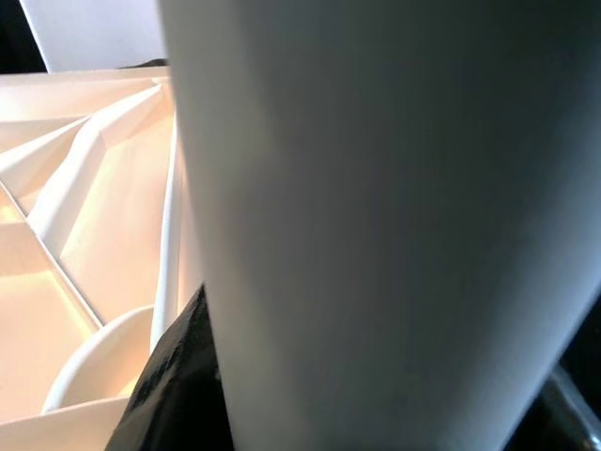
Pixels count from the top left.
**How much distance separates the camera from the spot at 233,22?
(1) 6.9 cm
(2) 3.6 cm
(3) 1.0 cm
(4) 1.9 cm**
1

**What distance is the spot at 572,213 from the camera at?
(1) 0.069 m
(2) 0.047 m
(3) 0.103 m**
2

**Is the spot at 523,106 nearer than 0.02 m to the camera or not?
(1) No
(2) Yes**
1

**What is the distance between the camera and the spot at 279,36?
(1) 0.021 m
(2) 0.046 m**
2

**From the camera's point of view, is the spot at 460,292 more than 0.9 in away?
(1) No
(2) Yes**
2

